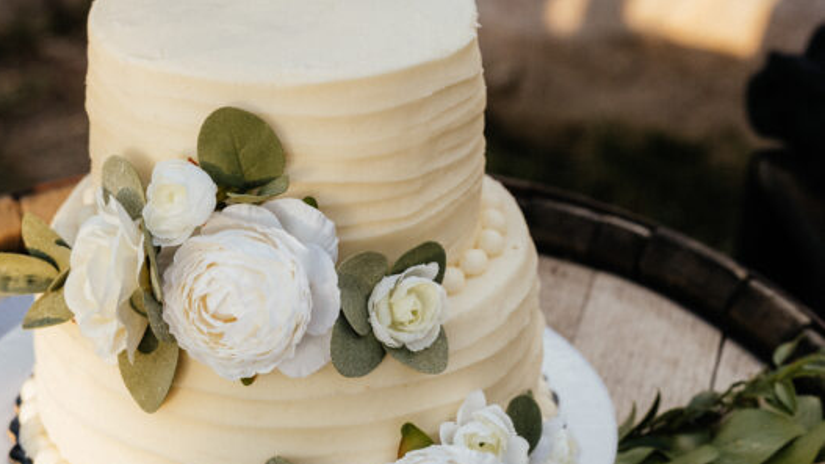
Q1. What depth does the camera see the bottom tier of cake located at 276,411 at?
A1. 85.6 cm

